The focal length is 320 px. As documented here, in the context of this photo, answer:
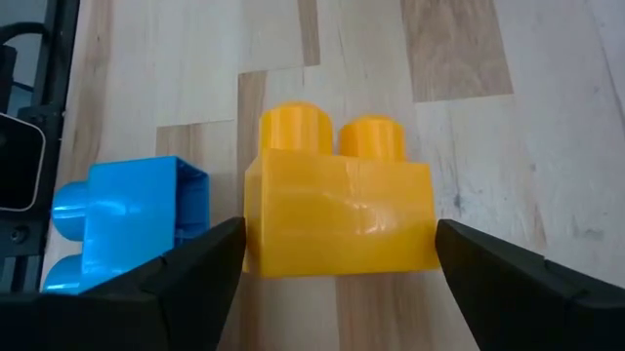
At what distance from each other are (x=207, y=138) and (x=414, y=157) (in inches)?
3.98

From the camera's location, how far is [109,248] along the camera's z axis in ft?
0.392

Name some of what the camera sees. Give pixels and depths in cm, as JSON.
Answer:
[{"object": "chunky yellow plastic brick", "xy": [337, 212], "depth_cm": 10.6}]

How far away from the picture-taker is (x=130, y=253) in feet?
0.387

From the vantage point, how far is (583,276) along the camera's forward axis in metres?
0.067

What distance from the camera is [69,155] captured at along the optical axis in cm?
16.6

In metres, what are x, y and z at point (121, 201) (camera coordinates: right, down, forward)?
(-0.074, 0.010, 0.123)

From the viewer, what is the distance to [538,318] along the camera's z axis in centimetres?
6.5

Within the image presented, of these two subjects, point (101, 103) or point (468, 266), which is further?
point (101, 103)

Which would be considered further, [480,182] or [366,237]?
[480,182]

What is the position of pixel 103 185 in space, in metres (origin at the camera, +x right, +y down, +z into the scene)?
(-0.084, 0.004, 0.126)

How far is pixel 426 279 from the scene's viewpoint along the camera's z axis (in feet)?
0.440

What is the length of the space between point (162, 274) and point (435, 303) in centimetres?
11.0

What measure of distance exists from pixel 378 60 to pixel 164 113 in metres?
0.113

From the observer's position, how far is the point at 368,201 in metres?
0.109

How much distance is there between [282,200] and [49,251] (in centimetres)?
13.3

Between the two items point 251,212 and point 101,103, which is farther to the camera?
point 101,103

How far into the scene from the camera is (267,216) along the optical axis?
0.330 feet
